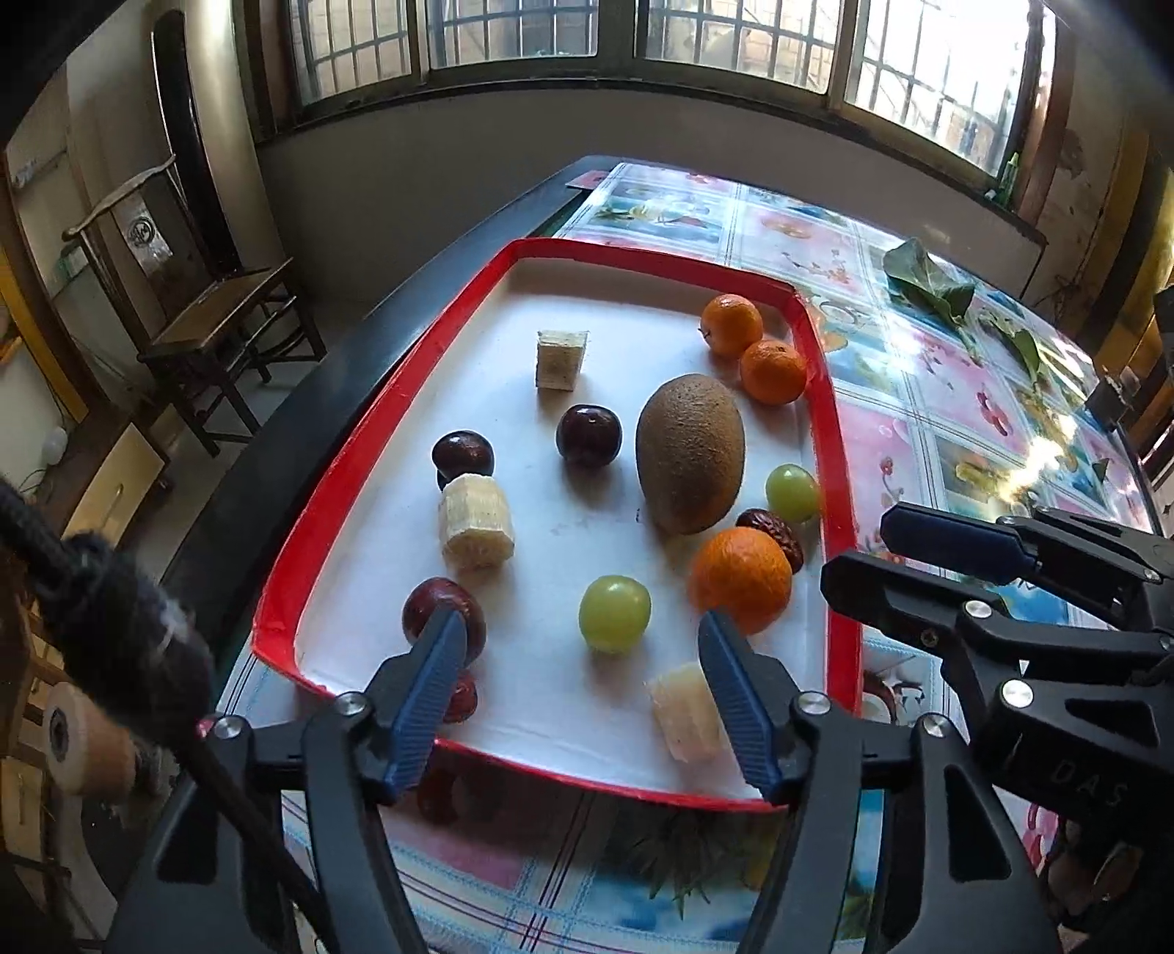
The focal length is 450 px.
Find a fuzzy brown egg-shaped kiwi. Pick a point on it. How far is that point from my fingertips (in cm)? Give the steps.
Where the fingertips would meet: at (581, 614), depth: about 13.1 cm
Fuzzy brown egg-shaped kiwi: at (690, 453), depth: about 14.9 cm
Ahead = object depth - fingertip depth = 14.9 - 13.1 = 1.8 cm
Right of the fingertips: about 3.7 cm
Down from the fingertips: about -4.9 cm
Total distance = sqrt(ahead^2 + right^2 + down^2) = sqrt(1.8^2 + 3.7^2 + (-4.9)^2) = 6.4 cm
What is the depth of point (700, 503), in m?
0.148
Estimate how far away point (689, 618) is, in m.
0.154
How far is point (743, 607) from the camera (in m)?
0.129
